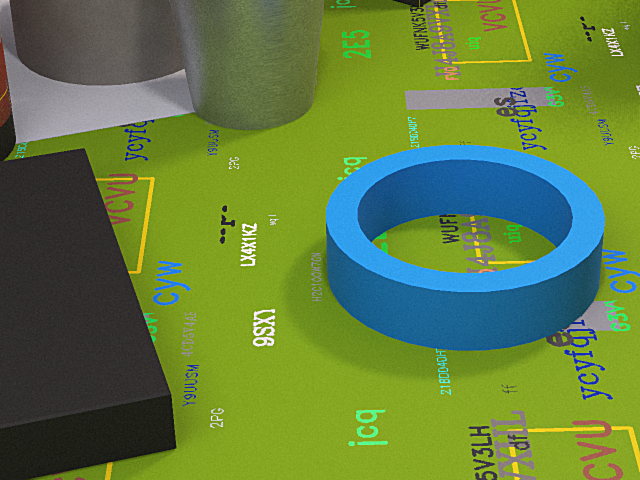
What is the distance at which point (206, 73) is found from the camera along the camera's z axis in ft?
2.160

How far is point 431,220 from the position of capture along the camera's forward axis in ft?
1.993

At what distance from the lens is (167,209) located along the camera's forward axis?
24.36 inches

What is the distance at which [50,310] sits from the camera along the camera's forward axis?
1.718ft

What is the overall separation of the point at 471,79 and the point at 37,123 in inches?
7.46

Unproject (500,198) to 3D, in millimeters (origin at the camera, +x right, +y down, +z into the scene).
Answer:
(68, -16, 603)

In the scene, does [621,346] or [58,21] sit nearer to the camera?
[621,346]

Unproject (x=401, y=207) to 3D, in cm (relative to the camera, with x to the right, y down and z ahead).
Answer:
(3.1, -1.2, 60.2)

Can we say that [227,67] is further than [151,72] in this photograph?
No

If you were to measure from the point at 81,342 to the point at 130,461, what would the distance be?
0.042 metres

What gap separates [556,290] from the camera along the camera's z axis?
53.5cm

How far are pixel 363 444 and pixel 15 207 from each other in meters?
0.166

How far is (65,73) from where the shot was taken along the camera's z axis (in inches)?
27.87

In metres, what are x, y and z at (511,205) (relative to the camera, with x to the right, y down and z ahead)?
(0.072, -0.013, 0.601)

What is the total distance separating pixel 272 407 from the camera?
0.515 m

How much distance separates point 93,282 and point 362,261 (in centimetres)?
9.1

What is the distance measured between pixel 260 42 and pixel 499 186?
117mm

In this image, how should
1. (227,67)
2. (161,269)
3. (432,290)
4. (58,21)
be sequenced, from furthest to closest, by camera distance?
1. (58,21)
2. (227,67)
3. (161,269)
4. (432,290)

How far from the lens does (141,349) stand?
0.504 meters

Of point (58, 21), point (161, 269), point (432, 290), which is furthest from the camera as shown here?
point (58, 21)

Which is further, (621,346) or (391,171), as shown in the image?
(391,171)

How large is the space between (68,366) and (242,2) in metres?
0.194

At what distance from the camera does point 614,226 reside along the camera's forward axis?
60.1 centimetres
